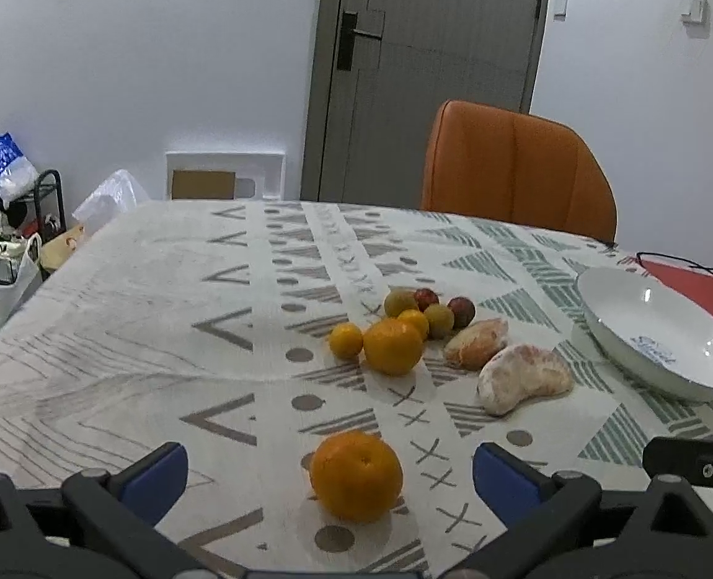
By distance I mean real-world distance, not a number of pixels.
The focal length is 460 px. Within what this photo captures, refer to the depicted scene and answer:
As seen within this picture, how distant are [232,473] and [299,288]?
19.4cm

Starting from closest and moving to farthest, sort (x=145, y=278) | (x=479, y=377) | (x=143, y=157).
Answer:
(x=479, y=377)
(x=145, y=278)
(x=143, y=157)

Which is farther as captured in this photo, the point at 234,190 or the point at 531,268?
the point at 234,190

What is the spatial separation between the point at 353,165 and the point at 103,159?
100.7 cm

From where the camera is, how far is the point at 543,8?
1539 millimetres

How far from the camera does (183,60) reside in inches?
58.81

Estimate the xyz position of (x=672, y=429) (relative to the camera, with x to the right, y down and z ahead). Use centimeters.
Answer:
(24.8, 10.0, 28.4)

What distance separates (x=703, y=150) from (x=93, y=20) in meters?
2.032

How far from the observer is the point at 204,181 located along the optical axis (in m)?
1.679

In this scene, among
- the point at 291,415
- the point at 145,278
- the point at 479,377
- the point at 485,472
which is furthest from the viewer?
the point at 145,278

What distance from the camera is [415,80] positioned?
165.8 cm

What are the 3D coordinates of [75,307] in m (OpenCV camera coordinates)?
(-0.222, 0.009, 0.317)

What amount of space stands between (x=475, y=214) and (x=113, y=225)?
631 mm

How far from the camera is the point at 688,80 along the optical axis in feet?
2.987

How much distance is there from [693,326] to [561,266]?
0.180m

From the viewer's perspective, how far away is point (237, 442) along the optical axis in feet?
0.760

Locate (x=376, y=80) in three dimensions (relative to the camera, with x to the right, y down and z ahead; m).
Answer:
(0.084, -0.802, 1.642)

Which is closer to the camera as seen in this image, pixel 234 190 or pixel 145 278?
pixel 145 278

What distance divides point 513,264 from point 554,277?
0.165 ft

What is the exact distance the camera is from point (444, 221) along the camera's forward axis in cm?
60.1

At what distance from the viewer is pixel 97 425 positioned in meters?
0.220

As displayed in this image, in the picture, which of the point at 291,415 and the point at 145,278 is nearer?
the point at 291,415

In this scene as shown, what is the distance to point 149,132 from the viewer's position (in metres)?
1.594
